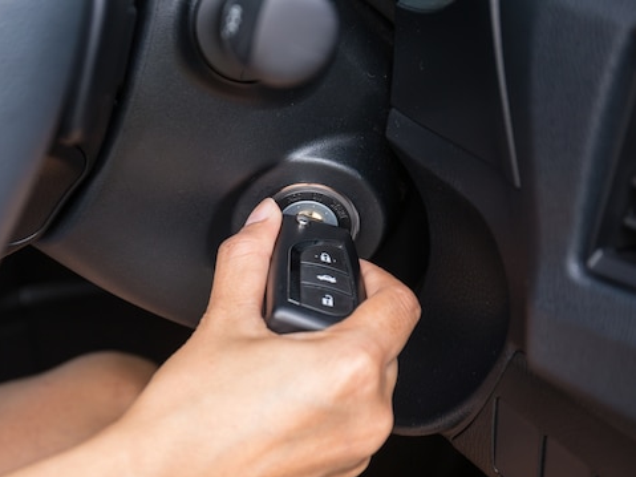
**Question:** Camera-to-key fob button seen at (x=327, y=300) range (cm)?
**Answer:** ~63.9 cm

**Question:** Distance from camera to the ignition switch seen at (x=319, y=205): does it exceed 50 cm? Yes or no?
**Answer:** yes

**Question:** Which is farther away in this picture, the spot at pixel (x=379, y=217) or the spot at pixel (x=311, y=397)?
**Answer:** the spot at pixel (x=379, y=217)

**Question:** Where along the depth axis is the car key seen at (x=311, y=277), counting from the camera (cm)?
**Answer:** ~65.0 cm

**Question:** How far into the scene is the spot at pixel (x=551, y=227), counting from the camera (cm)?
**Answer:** ~62.0 cm

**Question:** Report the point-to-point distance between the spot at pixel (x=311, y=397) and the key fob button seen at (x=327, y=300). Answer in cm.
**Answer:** ~5.6 cm

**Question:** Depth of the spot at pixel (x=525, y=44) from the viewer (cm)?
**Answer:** ~61.6 cm

